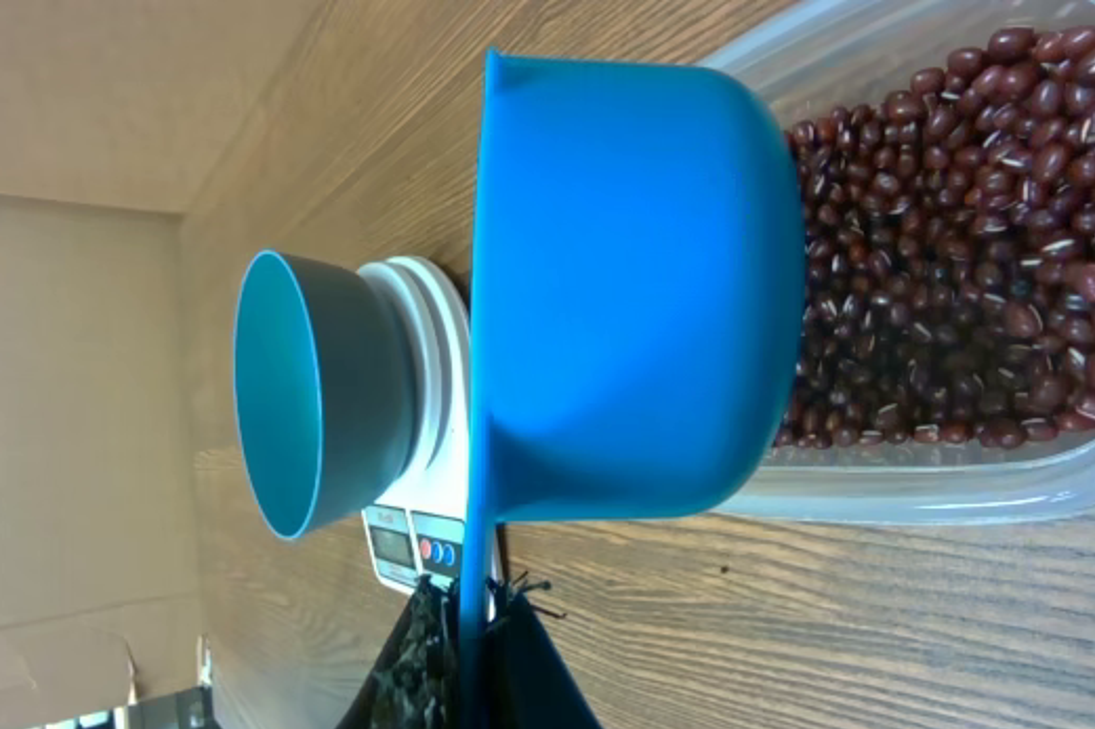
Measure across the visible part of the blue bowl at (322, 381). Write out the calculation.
Actual span ≈ 13.8 cm
Edges: (324, 263), (324, 524)
Span in pixels = 524 − 263 = 261 px
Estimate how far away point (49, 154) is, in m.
0.831
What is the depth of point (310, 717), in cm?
68.0
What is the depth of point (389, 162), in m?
0.485
